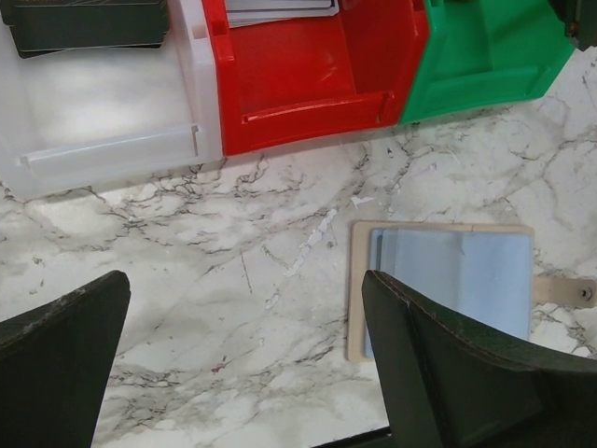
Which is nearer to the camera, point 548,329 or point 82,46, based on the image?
point 82,46

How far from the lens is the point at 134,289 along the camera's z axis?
0.26 meters

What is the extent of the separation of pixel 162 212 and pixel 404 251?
17.7 cm

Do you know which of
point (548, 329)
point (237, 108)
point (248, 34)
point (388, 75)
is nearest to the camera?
point (237, 108)

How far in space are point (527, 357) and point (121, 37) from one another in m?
0.27

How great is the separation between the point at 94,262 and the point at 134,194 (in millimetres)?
52

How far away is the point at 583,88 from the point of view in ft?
1.19

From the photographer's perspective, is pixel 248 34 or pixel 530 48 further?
pixel 530 48

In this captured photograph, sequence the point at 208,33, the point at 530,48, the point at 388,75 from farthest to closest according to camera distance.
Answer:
the point at 530,48 > the point at 388,75 > the point at 208,33

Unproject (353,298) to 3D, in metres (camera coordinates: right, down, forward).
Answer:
(0.040, 0.055, 0.303)

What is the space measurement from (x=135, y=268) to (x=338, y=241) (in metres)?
0.14

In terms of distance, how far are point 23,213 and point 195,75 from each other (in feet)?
0.48

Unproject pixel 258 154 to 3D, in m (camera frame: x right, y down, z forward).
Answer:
(-0.028, -0.049, 0.284)

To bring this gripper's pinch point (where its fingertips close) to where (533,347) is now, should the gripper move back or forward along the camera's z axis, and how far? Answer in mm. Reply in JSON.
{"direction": "back", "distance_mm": 66}

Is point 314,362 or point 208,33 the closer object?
point 208,33

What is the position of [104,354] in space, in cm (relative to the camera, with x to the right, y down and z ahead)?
(-6.0, 4.0, 11.9)

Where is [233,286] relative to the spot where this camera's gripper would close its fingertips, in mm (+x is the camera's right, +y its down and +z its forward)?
(-27, 23, 131)

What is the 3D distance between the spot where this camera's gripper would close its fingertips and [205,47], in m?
0.12

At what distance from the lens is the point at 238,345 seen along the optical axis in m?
0.28

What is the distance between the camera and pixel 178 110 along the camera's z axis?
26.5 cm

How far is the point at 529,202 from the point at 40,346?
0.36 meters

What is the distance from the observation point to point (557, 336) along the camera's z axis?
0.36 metres

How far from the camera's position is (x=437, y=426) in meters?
0.09

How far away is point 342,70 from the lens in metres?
0.30

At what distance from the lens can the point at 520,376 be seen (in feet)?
0.21

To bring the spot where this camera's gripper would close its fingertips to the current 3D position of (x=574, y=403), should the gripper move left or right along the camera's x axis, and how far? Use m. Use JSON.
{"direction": "right", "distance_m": 0.054}

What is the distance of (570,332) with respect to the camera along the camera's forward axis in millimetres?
361
